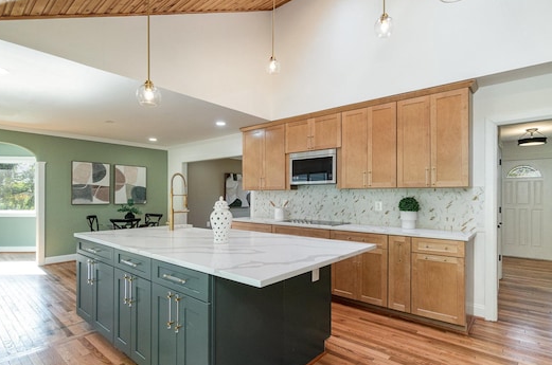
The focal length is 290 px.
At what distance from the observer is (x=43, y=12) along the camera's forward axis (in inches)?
92.7

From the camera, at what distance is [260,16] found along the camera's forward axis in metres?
4.42

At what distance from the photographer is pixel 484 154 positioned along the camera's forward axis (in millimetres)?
3177

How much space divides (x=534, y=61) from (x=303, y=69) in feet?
8.81

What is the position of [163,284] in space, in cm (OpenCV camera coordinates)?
(-72, 65, 188)

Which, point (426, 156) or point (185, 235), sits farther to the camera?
point (426, 156)

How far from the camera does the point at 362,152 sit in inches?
146

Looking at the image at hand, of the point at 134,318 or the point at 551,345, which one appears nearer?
the point at 134,318

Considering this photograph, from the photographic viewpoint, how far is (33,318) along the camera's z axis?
3.06m

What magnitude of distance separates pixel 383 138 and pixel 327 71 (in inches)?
51.7

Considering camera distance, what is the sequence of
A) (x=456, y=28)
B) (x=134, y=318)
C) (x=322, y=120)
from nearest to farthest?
(x=134, y=318), (x=456, y=28), (x=322, y=120)

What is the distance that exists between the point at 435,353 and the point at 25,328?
150 inches

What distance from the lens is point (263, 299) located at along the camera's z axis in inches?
73.1

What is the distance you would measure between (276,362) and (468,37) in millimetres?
3493

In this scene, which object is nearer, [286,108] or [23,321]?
[23,321]

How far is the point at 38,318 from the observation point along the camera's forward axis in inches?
120

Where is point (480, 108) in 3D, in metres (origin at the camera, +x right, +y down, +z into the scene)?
(2.22, -0.81, 3.22)

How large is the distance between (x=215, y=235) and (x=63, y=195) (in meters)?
5.22

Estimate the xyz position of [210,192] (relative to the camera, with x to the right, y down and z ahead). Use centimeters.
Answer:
(-183, 26, 815)

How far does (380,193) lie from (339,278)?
1.26 meters

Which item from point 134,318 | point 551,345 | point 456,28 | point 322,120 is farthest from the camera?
point 322,120

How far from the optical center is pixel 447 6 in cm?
316

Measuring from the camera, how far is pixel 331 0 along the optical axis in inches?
162
